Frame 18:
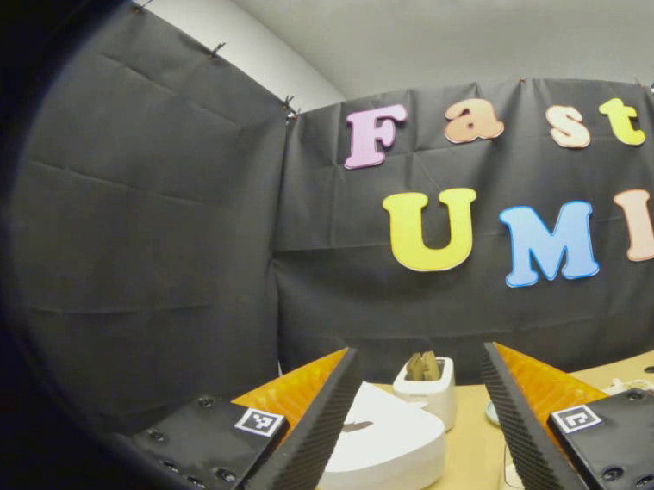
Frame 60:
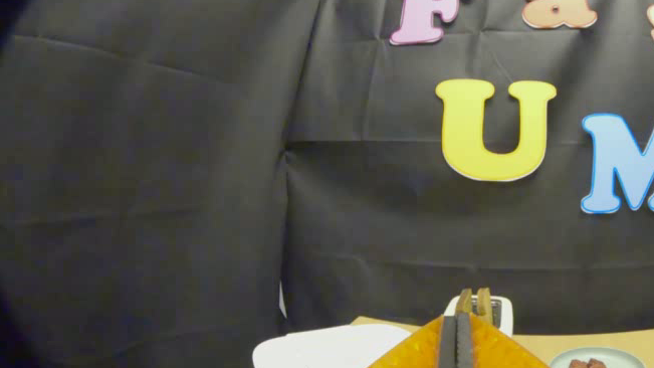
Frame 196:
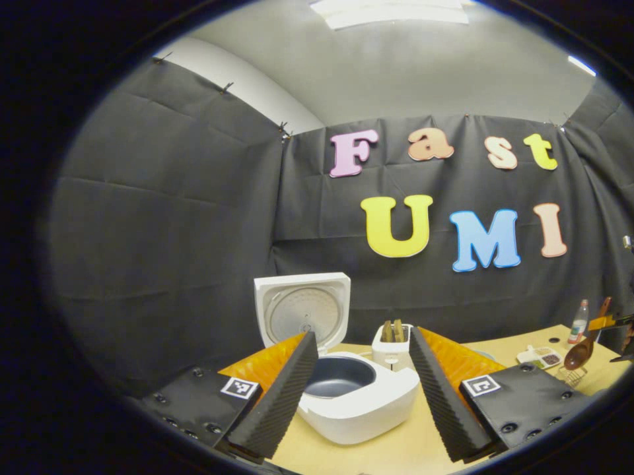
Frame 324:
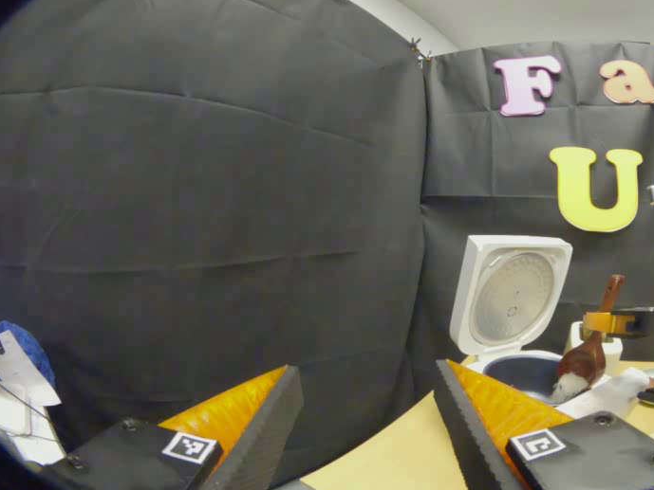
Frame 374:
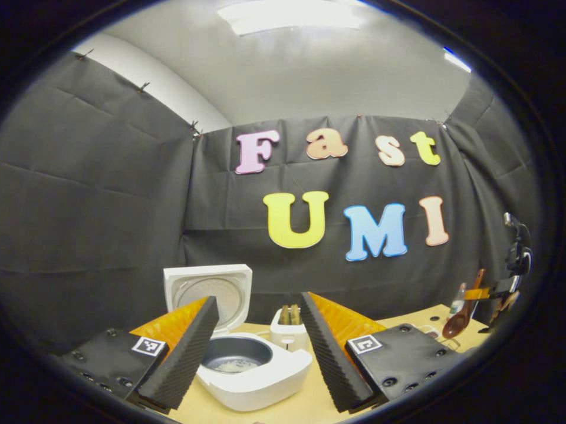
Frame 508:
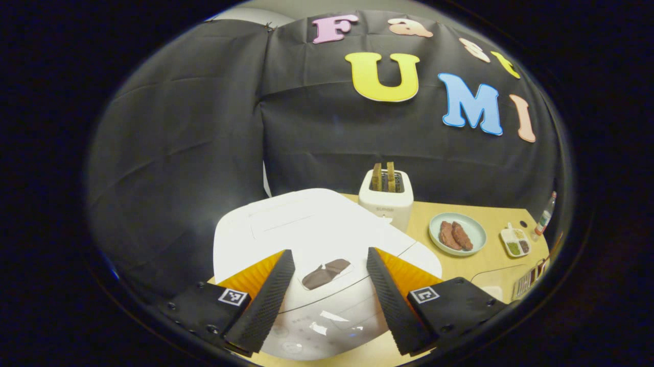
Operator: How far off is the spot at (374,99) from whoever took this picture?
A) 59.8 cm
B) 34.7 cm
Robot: A)
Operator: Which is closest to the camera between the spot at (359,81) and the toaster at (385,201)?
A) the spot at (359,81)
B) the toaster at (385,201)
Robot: B)
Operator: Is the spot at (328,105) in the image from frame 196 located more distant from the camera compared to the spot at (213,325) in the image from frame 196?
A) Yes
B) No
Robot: A)
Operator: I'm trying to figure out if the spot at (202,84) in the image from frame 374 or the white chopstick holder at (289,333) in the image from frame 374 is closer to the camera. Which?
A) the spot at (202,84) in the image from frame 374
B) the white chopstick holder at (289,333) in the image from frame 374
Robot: B)
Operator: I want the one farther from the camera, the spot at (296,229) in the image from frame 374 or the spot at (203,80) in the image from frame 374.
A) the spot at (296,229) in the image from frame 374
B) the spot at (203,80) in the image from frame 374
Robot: B)
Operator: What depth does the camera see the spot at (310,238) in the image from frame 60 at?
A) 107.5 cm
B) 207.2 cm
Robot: A)
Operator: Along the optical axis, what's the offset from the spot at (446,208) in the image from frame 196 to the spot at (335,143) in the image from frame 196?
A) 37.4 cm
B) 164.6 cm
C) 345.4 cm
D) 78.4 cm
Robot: A)
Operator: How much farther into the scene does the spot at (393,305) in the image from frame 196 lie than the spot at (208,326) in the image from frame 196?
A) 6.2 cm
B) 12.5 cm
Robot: B)
